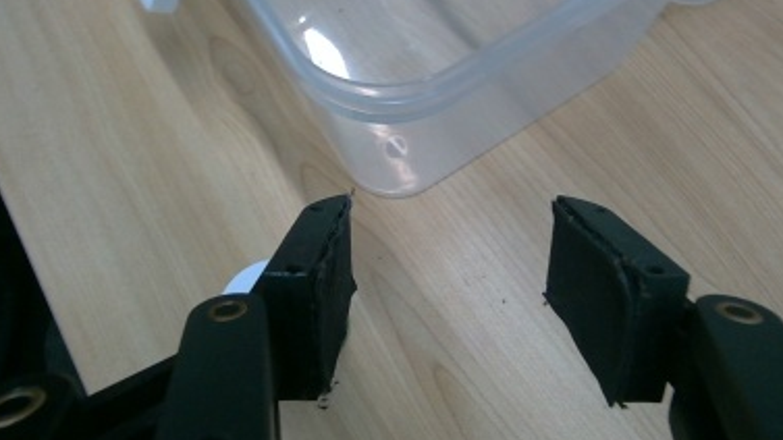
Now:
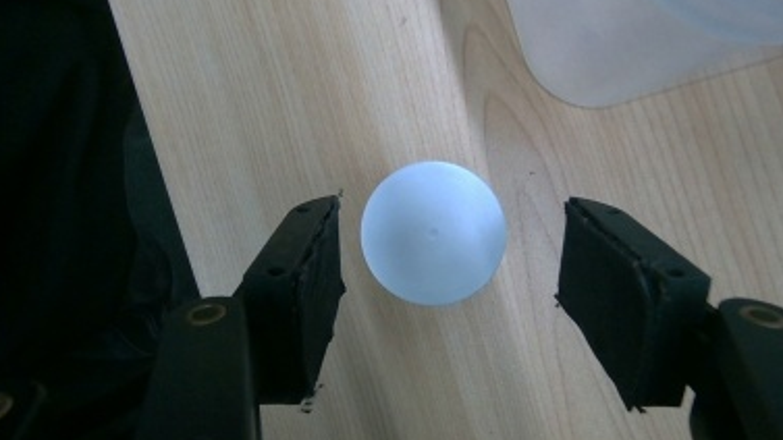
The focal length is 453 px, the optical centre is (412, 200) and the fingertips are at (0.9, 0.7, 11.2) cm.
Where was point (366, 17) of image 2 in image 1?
[223, 179]
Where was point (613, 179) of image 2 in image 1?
[445, 243]
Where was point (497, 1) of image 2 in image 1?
[319, 142]
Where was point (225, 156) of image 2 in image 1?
[124, 318]
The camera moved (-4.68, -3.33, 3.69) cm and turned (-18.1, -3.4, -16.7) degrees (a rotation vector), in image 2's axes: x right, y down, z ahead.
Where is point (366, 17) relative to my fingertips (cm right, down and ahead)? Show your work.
Match in image 1: (223, 179)
Lens distortion: small
Without the rotation = (223, 179) rotated by (18.1, 3.4, 16.7) degrees = (275, -22)
Parallax in x = 275 - 366 = -91 px
Pixels from centre = 275 - 412 = -137 px
Depth = (focal length * move right - pixels from centre * move ahead) / parallax = (453 * (-4.68) - (-137) * 3.69) / (-91) = (-2120.04 - (-505.53)) / (-91) = -1614.51 / (-91) = 17.7 cm
Right of the camera = (x - centre x) * depth / focal length = (366 - 412) * 17.7 / 453 = -1.8 cm
Down from the camera = (y - centre y) * depth / focal length = (17 - 200) * 17.7 / 453 = -7.2 cm
From the fingertips = (right, down, depth) - fingertips = (-1.8, -7.2, 17.7) - (0.9, 0.7, 11.2) = (-2.7, -7.9, 6.5) cm
Would closing now pinch that exact spot? no
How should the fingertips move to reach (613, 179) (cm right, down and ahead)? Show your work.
Match in image 1: (445, 243)
Lens distortion: small
Without the rotation = (445, 243) rotated by (18.1, 3.4, 16.7) degrees = (480, 112)
Parallax in x = 480 - 613 = -133 px
Pixels from centre = 480 - 412 = 68 px
Depth = (focal length * move right - pixels from centre * move ahead) / parallax = (453 * (-4.68) - 68 * 3.69) / (-133) = (-2120.04 - 250.92) / (-133) = -2370.96 / (-133) = 17.8 cm
Right of the camera = (x - centre x) * depth / focal length = (613 - 412) * 17.8 / 453 = 7.9 cm
Down from the camera = (y - centre y) * depth / focal length = (179 - 200) * 17.8 / 453 = -0.8 cm
From the fingertips = (right, down, depth) - fingertips = (7.9, -0.8, 17.8) - (0.9, 0.7, 11.2) = (7.0, -1.5, 6.6) cm
Would closing now pinch that exact spot? no
